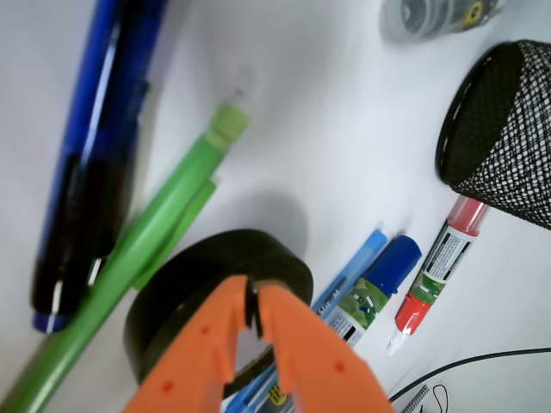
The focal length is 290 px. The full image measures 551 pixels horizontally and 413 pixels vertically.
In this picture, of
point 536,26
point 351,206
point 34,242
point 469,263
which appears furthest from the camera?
point 469,263

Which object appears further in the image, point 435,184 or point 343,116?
point 435,184

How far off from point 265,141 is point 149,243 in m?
0.042

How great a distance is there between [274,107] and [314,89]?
15 millimetres

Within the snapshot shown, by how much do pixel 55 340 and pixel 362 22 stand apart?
0.119 meters

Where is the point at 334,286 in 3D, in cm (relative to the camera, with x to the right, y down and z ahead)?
(2.5, 3.9, 15.1)

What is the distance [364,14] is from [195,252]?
86 millimetres

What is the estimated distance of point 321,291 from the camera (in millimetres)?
149

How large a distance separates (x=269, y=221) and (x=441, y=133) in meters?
0.108

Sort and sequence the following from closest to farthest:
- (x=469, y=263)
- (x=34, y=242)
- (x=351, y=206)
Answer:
(x=34, y=242)
(x=351, y=206)
(x=469, y=263)

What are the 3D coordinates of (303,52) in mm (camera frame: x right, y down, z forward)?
(5, -44, 81)

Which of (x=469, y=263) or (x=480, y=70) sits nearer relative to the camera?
(x=480, y=70)

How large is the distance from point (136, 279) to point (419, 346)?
1.342 ft

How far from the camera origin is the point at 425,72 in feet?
0.392

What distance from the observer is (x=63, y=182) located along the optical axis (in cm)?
5.8

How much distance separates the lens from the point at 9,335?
0.066m

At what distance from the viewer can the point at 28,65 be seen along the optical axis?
0.049m

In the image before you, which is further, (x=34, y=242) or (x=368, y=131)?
(x=368, y=131)

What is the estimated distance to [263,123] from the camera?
0.084m

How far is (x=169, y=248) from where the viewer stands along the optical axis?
2.99 inches

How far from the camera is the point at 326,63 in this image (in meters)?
0.088

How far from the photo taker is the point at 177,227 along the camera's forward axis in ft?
0.247

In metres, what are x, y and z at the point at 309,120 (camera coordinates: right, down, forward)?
(0.008, -0.029, 0.093)
